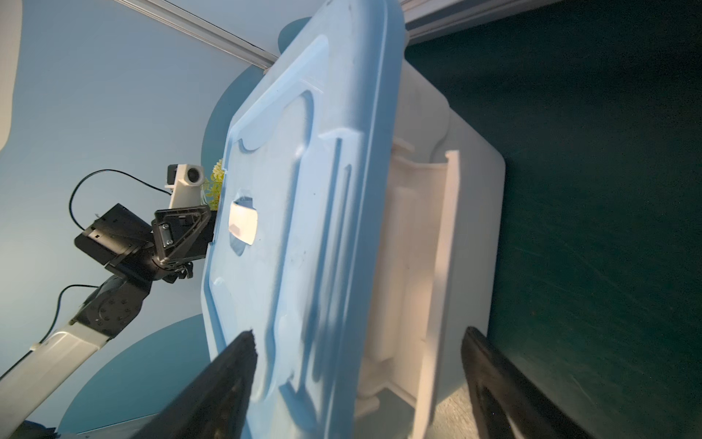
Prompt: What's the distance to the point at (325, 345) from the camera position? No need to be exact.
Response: 9 centimetres

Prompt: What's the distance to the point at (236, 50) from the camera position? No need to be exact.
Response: 59 centimetres

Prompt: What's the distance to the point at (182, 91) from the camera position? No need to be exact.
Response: 58 centimetres

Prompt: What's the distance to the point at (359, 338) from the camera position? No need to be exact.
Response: 9 centimetres

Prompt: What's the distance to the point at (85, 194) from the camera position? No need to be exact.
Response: 54 centimetres

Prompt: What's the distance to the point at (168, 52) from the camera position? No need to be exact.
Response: 55 centimetres

